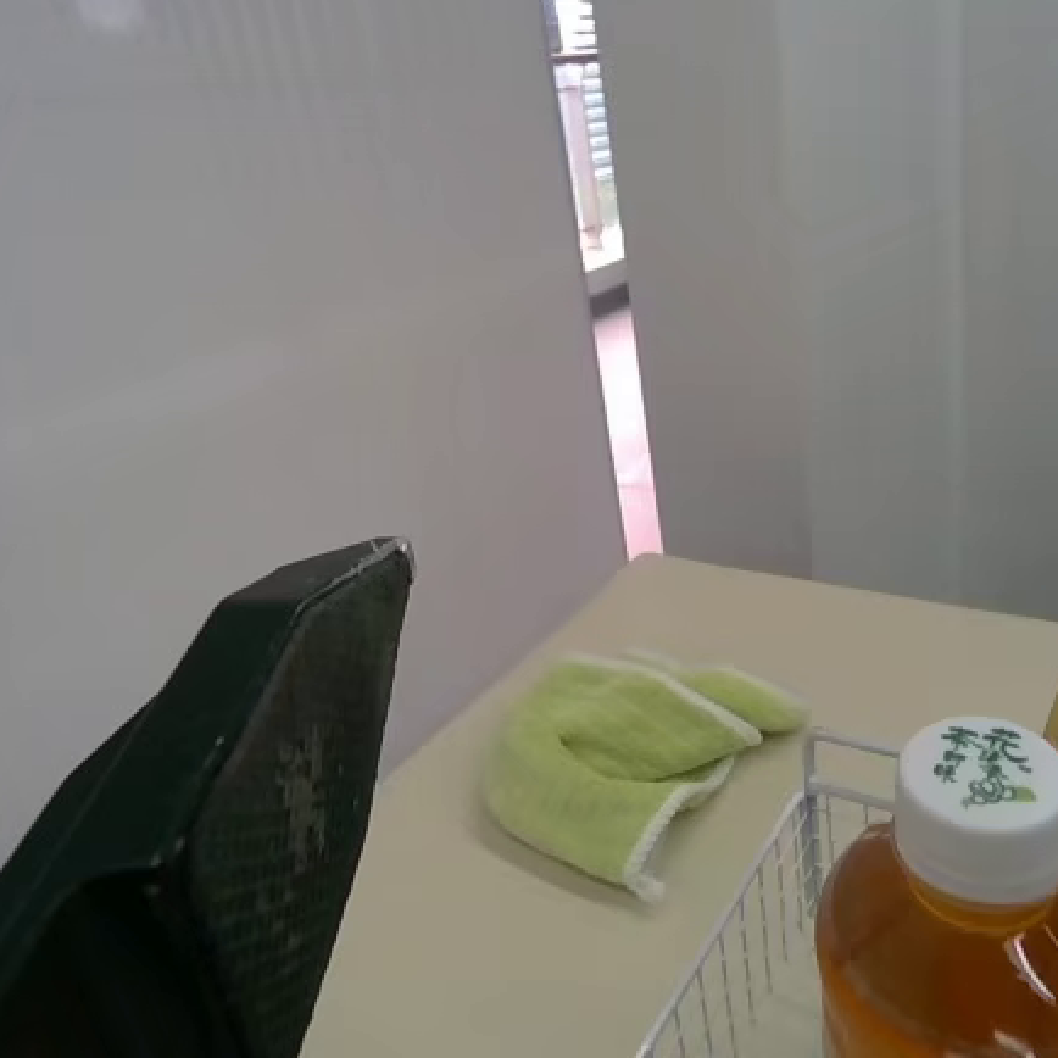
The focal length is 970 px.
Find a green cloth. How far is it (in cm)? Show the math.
Pixel: (615, 747)
Opposite edges: (547, 851), (698, 666)
Size in the image = √((698 − 547)² + (851 − 666)²) = 239 px
Actual size ≈ 14.1 cm
Depth = focal length × actual size ÷ size in the image = 970 × 14.1 ÷ 239 = 57.2 cm
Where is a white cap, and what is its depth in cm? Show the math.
Pixel: (983, 795)
Opposite edges: (983, 717), (983, 903)
Size in the image = 903 − 717 = 186 px
Actual size ≈ 3.1 cm
Depth = focal length × actual size ÷ size in the image = 970 × 3.1 ÷ 186 = 16.2 cm
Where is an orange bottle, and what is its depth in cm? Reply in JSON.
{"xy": [978, 937], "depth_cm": 17.4}
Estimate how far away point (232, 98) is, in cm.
56.6
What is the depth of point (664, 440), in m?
1.027
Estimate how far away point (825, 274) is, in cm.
85.6
